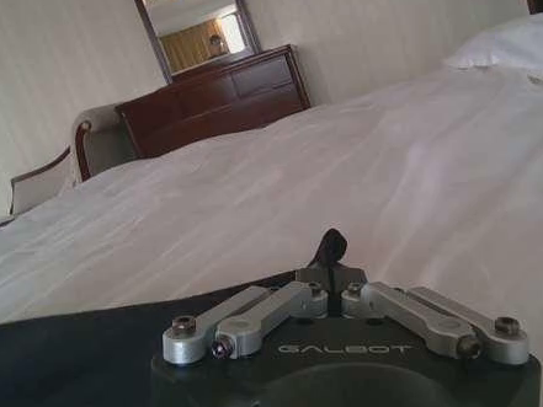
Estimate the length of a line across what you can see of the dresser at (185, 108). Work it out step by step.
True span ≈ 115.2 cm
Opposite edges: (124, 126), (299, 77)
Span in the image = √((299 − 124)² + (126 − 77)²) = 182 px
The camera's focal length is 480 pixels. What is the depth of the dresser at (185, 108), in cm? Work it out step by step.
Distance = focal length × true span / span in the image = 480 × 115.2 / 182 = 303.8 cm
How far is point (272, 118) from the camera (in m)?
2.98
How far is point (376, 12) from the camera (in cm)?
326.5
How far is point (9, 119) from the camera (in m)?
3.55
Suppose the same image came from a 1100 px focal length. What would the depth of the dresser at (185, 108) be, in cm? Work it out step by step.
Distance = focal length × true span / span in the image = 1100 × 115.2 / 182 = 696.3 cm
